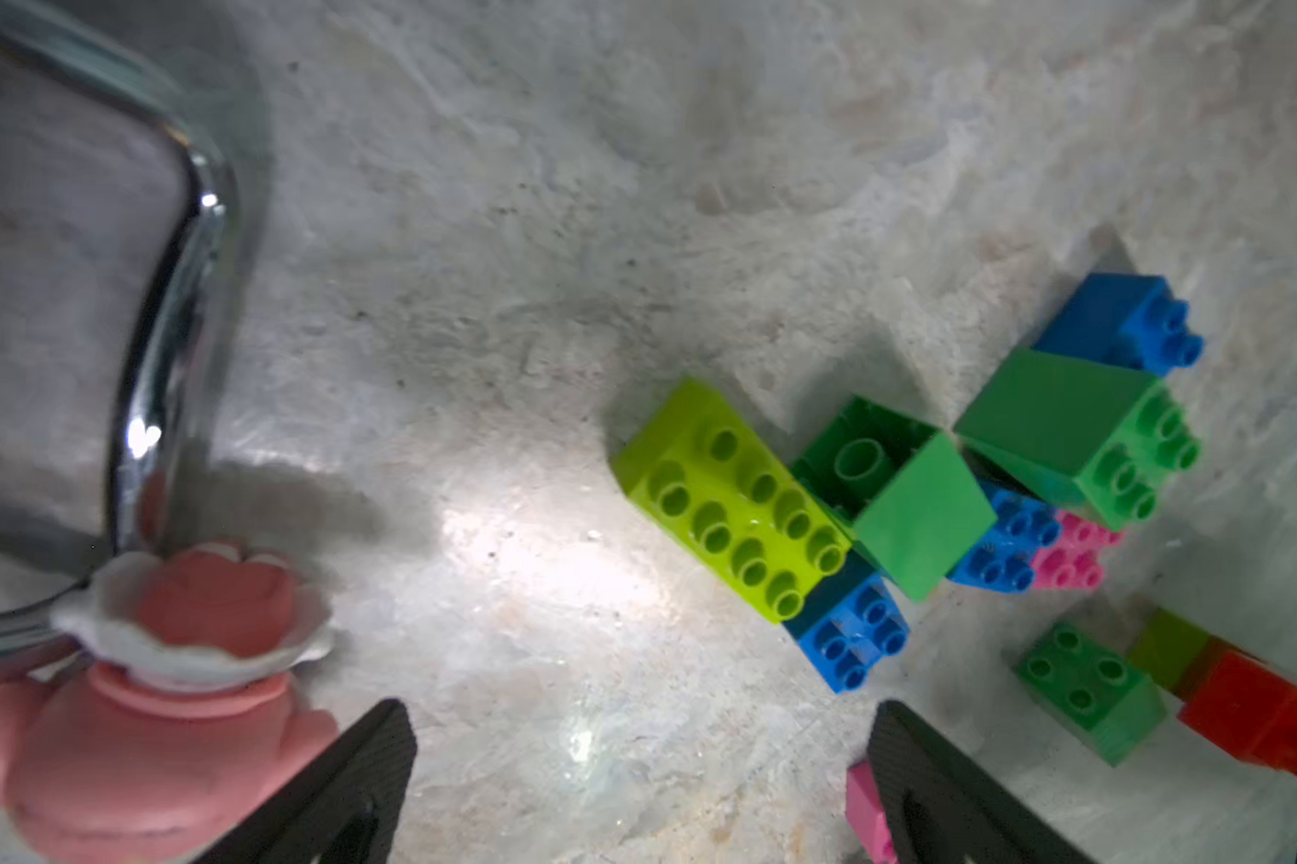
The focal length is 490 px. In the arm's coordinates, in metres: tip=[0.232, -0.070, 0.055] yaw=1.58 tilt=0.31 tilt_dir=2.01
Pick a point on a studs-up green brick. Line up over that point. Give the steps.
Studs-up green brick: at (695, 469)
Where the gripper would land: (593, 572)
Error right in the picture: about 0.022 m
Error up in the picture: about 0.035 m
Picture right, in the arm's axes = (cos(yaw), sin(yaw)) = (cos(1.58), sin(1.58)) = (-0.009, 1.000)
Picture up, in the arm's axes = (-sin(yaw), cos(yaw)) = (-1.000, -0.009)
Move = error right * picture right + error up * picture up = 0.022 * (-0.009, 1.000) + 0.035 * (-1.000, -0.009) = (-0.035, 0.022) m
Goal = tip + move = (0.232, -0.070) + (-0.035, 0.022) = (0.197, -0.048) m
Length of the move = sqrt((-0.035)^2 + 0.022^2) = 0.041 m
Lined up before the move (within 0.02 m)? 0.041 >= 0.02, so no
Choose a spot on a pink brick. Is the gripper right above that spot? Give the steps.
Pink brick: at (863, 814)
Where the gripper would land: (593, 572)
Error right in the picture: about 0.111 m
Error up in the picture: about -0.132 m
Picture right, in the arm's axes = (cos(yaw), sin(yaw)) = (cos(1.58), sin(1.58)) = (-0.009, 1.000)
Picture up, in the arm's axes = (-sin(yaw), cos(yaw)) = (-1.000, -0.009)
Move = error right * picture right + error up * picture up = 0.111 * (-0.009, 1.000) + (-0.132) * (-1.000, -0.009) = (0.131, 0.112) m
Goal = tip + move = (0.232, -0.070) + (0.131, 0.112) = (0.363, 0.042) m
Length of the move = sqrt(0.131^2 + 0.112^2) = 0.172 m
Lined up (within 0.02 m)? 0.172 >= 0.02, so no
